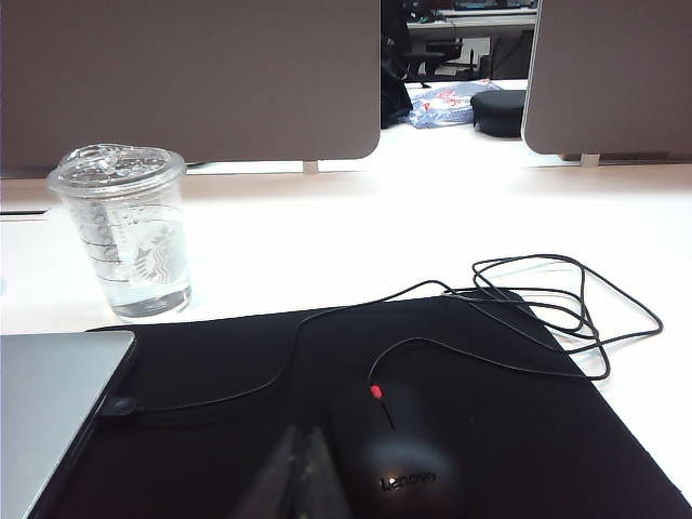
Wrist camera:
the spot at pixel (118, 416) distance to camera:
0.30 m.
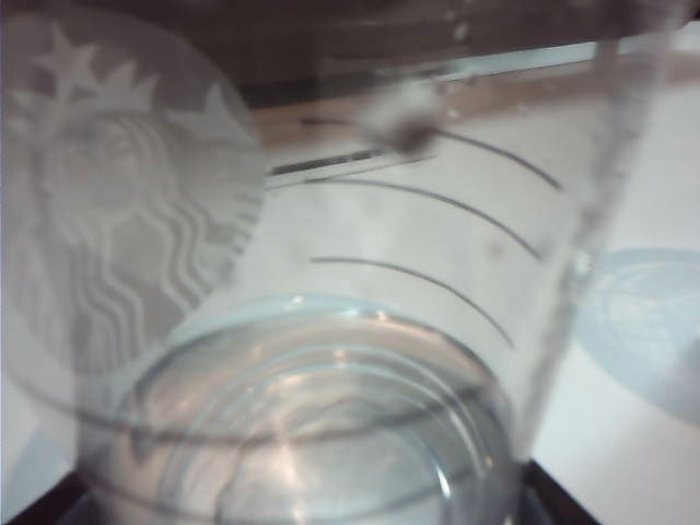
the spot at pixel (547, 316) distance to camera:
0.19 m.
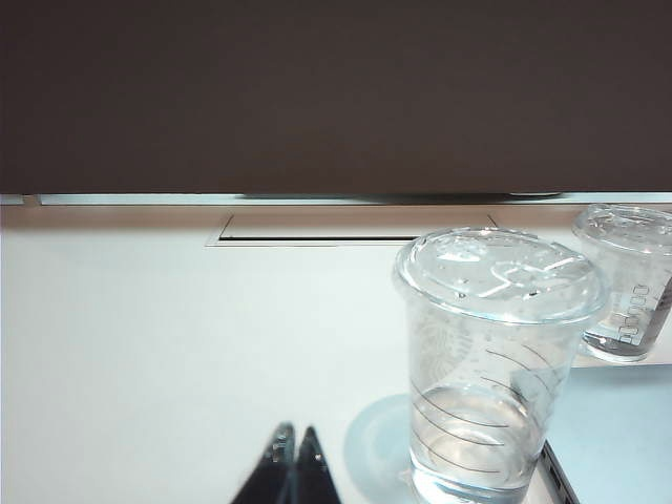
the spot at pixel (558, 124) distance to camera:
0.68 m.
